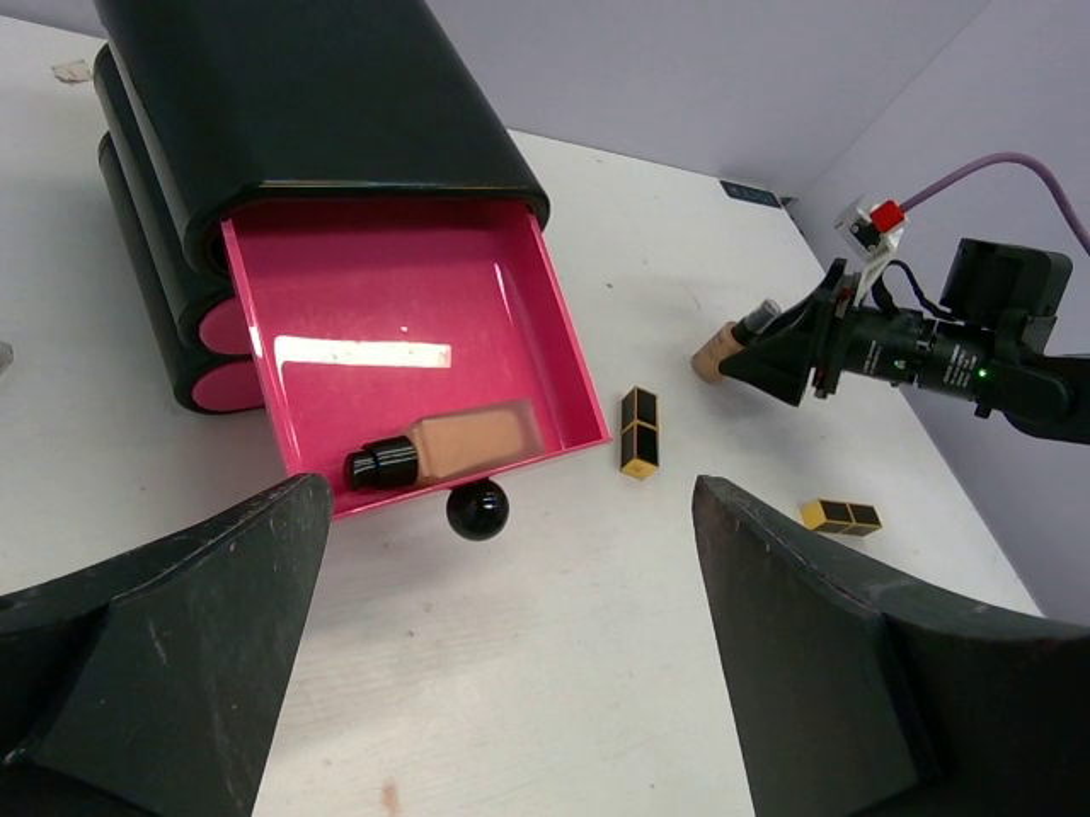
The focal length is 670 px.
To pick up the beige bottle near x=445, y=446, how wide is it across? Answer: approx. 2.9 centimeters
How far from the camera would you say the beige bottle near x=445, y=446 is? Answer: approx. 31.2 centimeters
